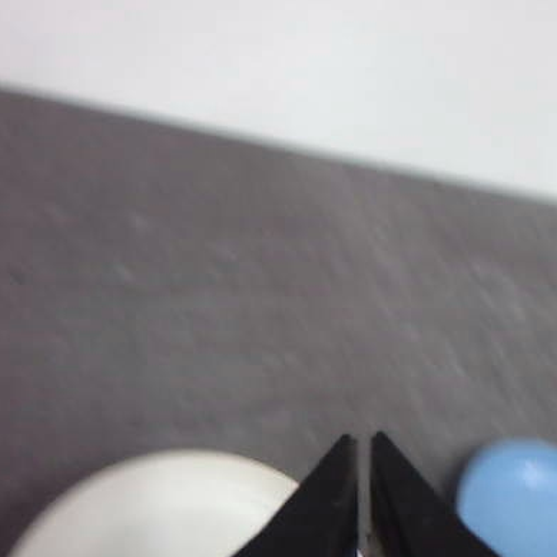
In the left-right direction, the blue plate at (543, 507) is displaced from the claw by 14.0 cm to the right.
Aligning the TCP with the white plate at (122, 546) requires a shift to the left.
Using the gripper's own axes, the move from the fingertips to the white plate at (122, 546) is 13.8 cm to the left, 19.1 cm down and 19.2 cm forward.
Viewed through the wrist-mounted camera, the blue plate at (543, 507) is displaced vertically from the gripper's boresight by 26.6 cm down.
